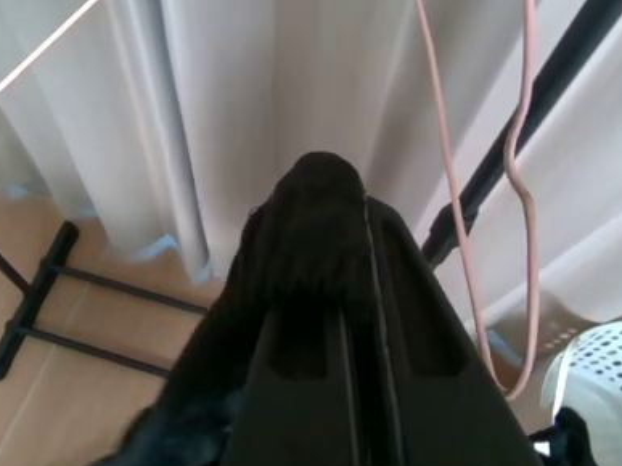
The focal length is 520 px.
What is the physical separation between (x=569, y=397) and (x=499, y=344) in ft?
0.64

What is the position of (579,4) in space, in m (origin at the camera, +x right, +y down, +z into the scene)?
(0.247, -0.211, 0.481)

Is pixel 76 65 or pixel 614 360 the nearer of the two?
pixel 76 65

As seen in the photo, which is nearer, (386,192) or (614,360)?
(386,192)

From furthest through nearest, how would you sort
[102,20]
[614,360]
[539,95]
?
[614,360], [102,20], [539,95]

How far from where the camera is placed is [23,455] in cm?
109.9

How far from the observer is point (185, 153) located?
2.830ft

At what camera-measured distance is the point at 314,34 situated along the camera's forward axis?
57.3cm

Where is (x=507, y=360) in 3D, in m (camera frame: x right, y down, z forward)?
(0.482, 0.315, 1.286)

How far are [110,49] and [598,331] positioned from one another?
1.00 meters

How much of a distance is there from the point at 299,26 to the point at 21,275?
91.3cm

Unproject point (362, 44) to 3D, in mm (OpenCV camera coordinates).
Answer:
(60, -221, 613)

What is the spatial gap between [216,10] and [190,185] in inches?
15.53

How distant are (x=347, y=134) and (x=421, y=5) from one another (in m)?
0.25

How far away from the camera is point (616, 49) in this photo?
0.57 meters

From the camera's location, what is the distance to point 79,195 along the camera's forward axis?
1250 mm

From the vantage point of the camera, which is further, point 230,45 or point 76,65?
point 76,65

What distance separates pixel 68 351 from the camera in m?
1.21

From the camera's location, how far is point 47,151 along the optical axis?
1085mm

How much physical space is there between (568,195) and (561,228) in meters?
0.07

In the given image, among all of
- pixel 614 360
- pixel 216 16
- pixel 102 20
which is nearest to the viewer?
pixel 216 16

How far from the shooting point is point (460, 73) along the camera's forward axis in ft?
1.95

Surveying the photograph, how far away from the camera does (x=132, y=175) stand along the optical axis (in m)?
1.07
